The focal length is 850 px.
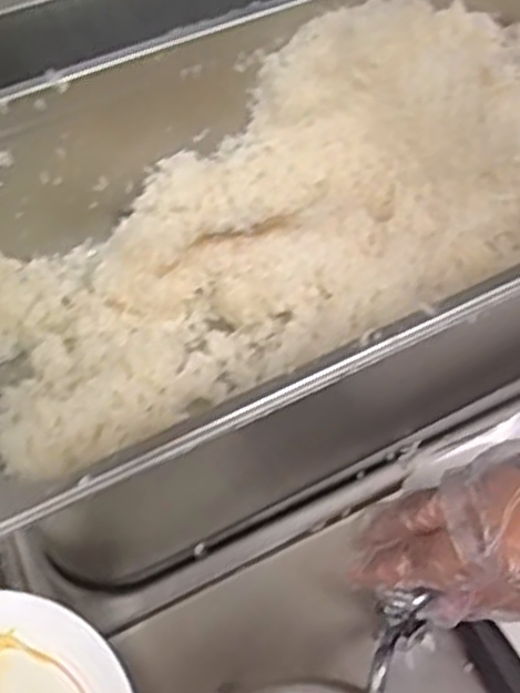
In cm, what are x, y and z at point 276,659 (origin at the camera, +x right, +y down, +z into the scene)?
(1.2, 22.4, 61.7)

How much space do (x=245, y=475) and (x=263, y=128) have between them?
0.927 feet

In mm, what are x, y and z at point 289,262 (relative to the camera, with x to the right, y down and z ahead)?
(21, -59, 589)

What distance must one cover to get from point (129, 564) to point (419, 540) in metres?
0.19

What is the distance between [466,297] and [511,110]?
21.6cm

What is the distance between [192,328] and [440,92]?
0.25 metres

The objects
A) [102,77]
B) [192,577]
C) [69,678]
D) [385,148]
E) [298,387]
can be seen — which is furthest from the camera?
[385,148]

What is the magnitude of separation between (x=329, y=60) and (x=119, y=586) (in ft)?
1.29

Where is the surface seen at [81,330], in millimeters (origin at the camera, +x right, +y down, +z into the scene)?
(-125, -11, 604)

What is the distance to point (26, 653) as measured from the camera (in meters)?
0.45

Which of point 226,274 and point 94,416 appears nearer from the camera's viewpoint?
point 94,416

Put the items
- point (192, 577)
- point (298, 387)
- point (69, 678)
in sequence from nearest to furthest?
point (298, 387) < point (69, 678) < point (192, 577)

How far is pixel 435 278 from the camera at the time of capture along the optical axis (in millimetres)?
607

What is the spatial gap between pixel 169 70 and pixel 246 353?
209 mm

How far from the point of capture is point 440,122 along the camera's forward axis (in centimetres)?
61.1

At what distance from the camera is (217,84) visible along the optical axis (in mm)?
634

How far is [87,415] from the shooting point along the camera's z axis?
53.4 centimetres

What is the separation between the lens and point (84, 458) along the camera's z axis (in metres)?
0.52

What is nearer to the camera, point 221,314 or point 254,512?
point 254,512

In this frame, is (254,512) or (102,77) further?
(102,77)

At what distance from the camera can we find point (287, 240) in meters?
0.59

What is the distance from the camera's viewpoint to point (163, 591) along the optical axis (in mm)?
508

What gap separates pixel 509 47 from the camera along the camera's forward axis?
2.184ft
